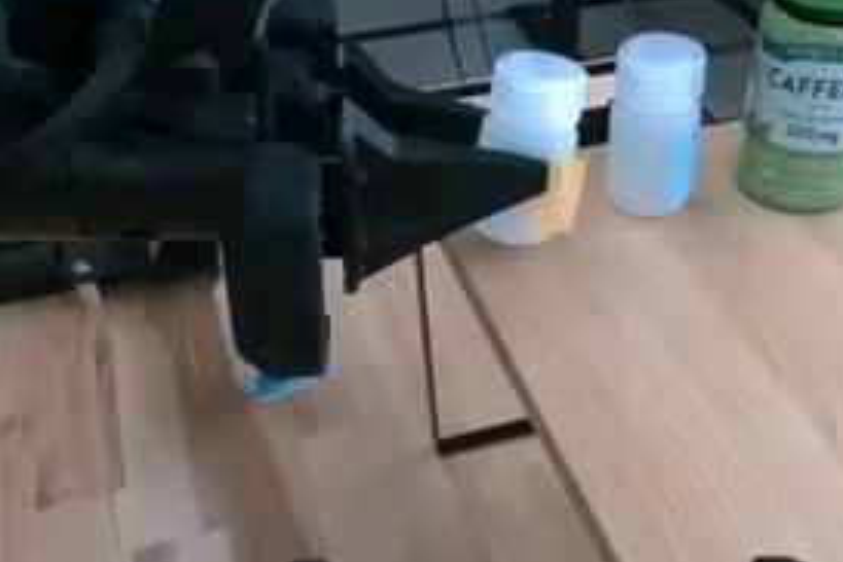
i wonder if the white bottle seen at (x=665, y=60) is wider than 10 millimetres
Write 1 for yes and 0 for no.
1
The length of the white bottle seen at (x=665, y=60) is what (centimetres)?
About 6 centimetres
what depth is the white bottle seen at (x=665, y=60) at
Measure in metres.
About 0.35 metres
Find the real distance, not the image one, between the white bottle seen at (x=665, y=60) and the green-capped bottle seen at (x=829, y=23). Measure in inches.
About 2 inches
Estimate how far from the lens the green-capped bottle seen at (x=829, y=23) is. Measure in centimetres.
About 34 centimetres
